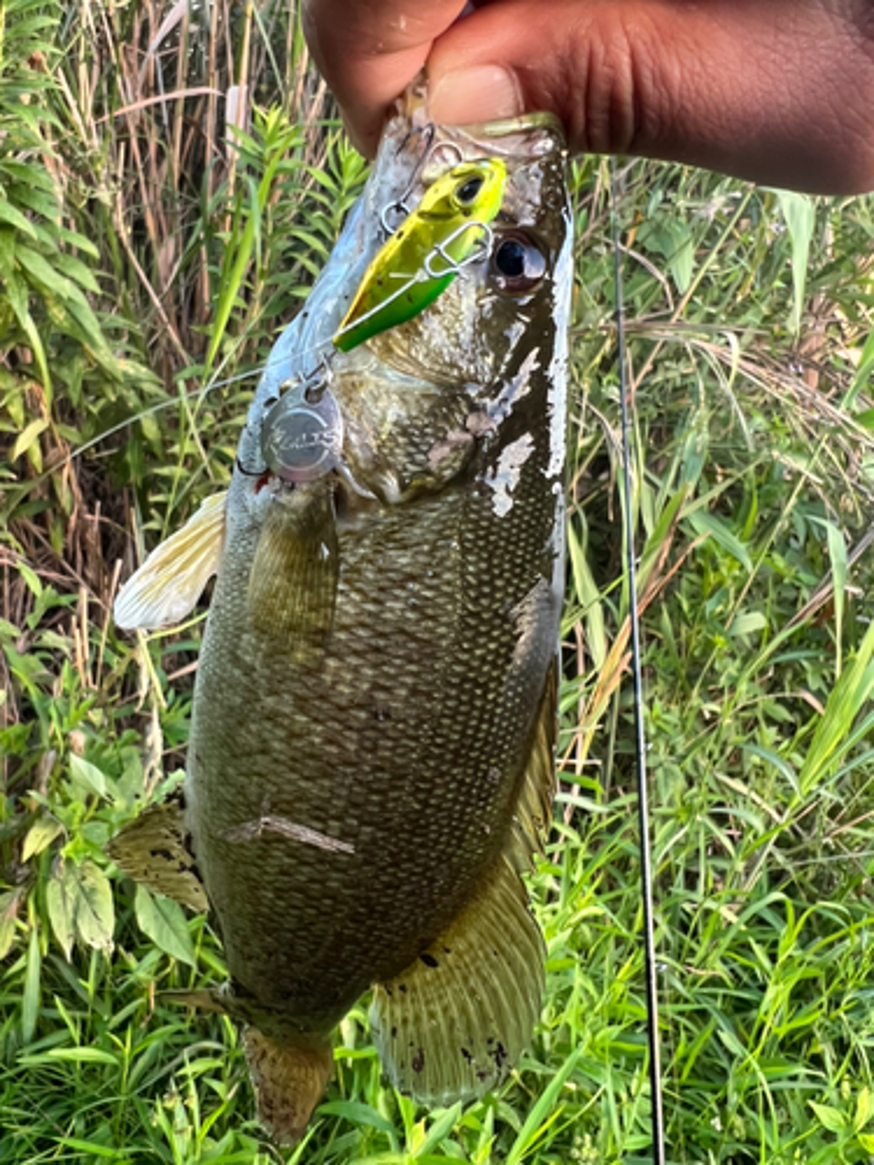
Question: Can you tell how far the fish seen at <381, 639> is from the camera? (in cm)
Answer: Roughly 26.0 centimeters from the viewpoint.

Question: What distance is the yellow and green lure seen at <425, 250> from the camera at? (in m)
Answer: 0.235 meters.

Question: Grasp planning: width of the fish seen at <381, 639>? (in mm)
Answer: Just about 92 millimeters.

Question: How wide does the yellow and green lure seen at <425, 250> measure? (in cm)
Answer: I'd say 1.4 centimeters.

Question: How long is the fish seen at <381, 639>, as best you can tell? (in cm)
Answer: around 22.5 centimeters

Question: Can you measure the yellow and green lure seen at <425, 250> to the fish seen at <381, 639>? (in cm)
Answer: About 7.8 centimeters apart.

